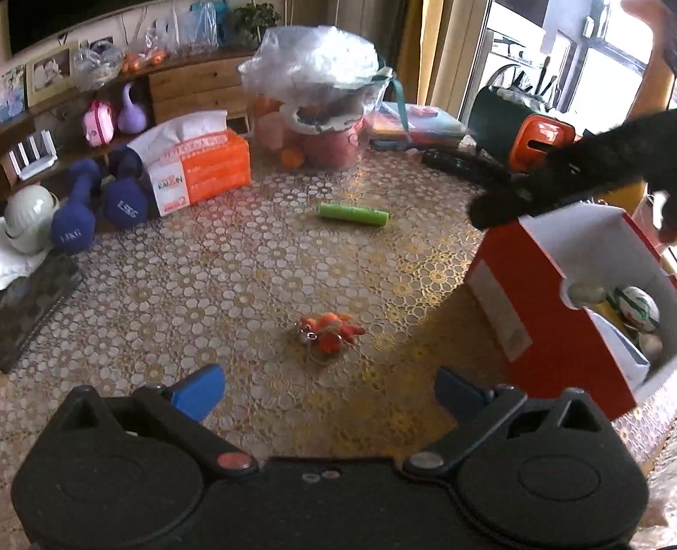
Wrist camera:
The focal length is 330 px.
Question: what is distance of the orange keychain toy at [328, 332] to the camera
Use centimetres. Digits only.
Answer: 25.9

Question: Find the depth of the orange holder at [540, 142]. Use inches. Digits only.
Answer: 19.3

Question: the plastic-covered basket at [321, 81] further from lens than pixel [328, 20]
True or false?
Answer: false

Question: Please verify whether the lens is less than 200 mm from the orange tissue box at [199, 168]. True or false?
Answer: false

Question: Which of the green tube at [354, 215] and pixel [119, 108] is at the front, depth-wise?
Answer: green tube at [354, 215]

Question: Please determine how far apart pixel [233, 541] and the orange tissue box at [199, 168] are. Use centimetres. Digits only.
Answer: 38.4

